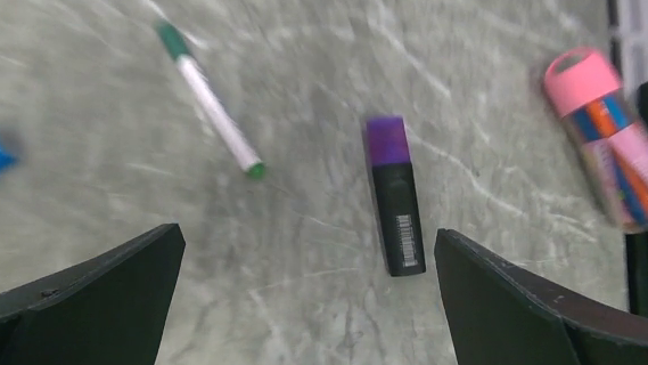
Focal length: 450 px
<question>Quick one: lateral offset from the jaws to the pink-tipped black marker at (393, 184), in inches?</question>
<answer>1.9 in right.</answer>
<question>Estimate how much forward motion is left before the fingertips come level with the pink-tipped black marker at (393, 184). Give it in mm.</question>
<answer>~105 mm.</answer>
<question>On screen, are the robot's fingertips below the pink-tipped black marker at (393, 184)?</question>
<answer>Yes.</answer>
